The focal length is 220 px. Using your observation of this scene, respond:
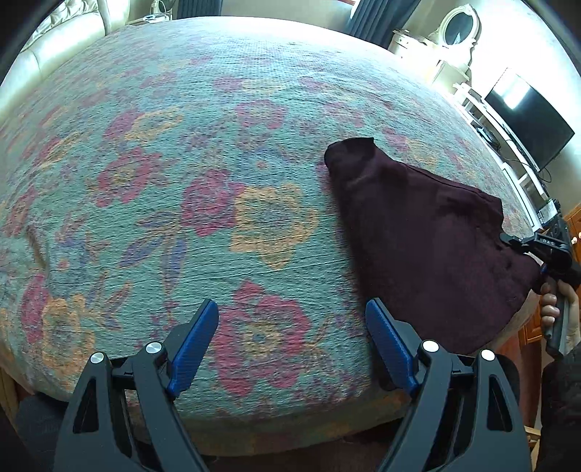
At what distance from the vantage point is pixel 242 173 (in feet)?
0.649

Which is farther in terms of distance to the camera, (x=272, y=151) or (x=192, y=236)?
(x=272, y=151)

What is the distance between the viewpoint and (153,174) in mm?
177

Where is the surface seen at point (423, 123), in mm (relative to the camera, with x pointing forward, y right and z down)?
(382, 299, -268)

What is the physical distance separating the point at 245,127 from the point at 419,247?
0.228 metres

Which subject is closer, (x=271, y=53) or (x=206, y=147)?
(x=206, y=147)

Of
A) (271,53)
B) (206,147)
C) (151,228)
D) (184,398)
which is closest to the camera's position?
(184,398)

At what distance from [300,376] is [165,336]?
0.095m

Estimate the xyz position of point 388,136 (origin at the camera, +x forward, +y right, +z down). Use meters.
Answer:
(0.302, 0.156, -0.171)

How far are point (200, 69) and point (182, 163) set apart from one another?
27.5 centimetres

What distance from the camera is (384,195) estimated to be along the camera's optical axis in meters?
0.204

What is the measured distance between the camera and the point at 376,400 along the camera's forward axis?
13.7cm

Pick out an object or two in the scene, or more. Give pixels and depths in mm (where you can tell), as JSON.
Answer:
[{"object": "black TV", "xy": [526, 123]}, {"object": "floral bedspread", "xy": [203, 170], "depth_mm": 190}, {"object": "oval mirror", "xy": [457, 32]}, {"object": "dark maroon pants", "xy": [429, 250], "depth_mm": 192}]

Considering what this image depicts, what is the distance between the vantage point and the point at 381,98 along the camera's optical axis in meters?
0.384

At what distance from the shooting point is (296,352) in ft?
0.459

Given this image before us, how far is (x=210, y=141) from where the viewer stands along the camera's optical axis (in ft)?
0.693

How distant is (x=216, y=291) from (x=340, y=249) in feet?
0.340

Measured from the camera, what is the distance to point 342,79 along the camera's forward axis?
0.383 meters
